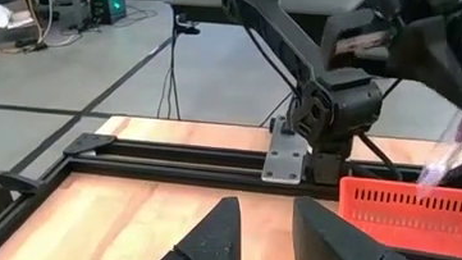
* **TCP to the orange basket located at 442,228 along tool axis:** 30 centimeters
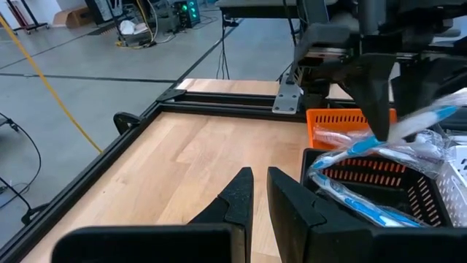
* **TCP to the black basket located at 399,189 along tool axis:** 19 centimeters
